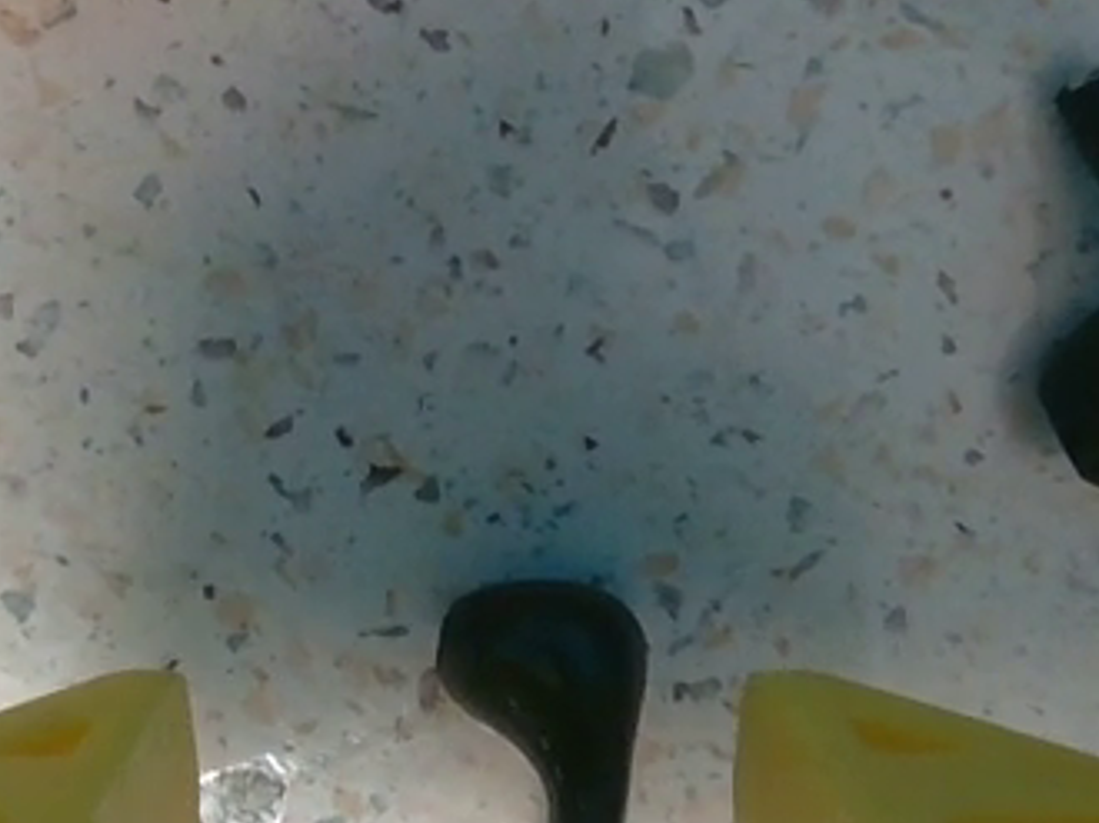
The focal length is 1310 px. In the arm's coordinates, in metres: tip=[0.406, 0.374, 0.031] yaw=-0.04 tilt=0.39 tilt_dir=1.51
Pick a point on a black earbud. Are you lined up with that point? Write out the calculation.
Black earbud: at (557, 721)
Going straight down, the gripper lands at: (462, 694)
Gap right in the picture ≈ 0.007 m
Gap up in the picture ≈ -0.002 m
Picture right, in the arm's axes = (cos(yaw), sin(yaw)) = (cos(-0.04), sin(-0.04)) = (0.999, -0.040)
Picture up, in the arm's axes = (-sin(yaw), cos(yaw)) = (0.040, 0.999)
Move = gap right × picture right + gap up × picture up = 0.007 × (0.999, -0.040) + (-0.002) × (0.040, 0.999) = (0.007, -0.002) m
New position = tip + move = (0.406, 0.374) + (0.007, -0.002) = (0.413, 0.372) m
Distance to move = √(0.007² + (-0.002)²) = 0.007 m
Lined up (within 0.02 m)? 0.007 < 0.02, so yes
